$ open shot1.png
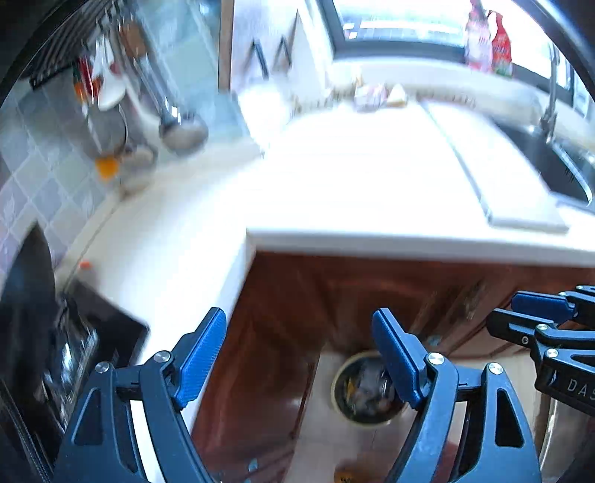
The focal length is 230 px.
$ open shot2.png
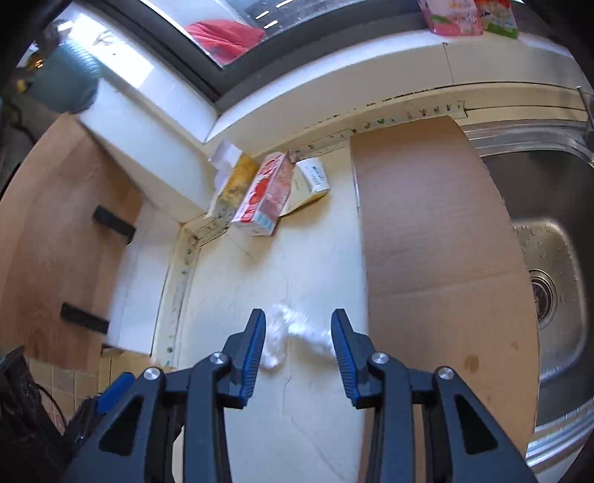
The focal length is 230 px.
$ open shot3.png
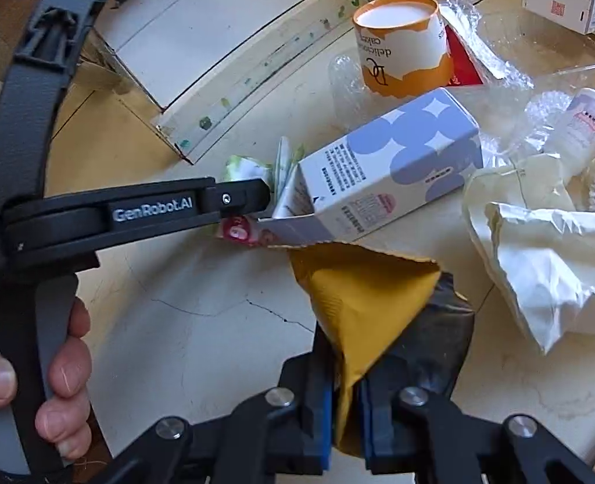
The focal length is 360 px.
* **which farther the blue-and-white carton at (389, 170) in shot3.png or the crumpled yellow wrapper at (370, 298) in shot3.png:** blue-and-white carton
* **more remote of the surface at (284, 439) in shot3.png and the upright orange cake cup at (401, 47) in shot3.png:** upright orange cake cup at (401, 47) in shot3.png
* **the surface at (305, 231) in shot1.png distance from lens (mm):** 252
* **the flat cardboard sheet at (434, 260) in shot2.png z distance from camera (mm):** 179
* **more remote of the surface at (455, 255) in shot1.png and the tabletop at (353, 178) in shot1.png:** tabletop at (353, 178) in shot1.png
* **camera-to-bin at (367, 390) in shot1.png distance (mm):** 653
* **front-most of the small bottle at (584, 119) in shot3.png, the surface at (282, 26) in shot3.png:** small bottle at (584, 119) in shot3.png
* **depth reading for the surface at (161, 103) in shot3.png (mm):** 263
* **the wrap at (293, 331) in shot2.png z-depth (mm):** 236
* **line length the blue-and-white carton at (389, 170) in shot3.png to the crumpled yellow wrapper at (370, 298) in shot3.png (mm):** 72
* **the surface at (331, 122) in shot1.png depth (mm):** 444
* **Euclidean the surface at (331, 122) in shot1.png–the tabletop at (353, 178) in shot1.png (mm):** 246
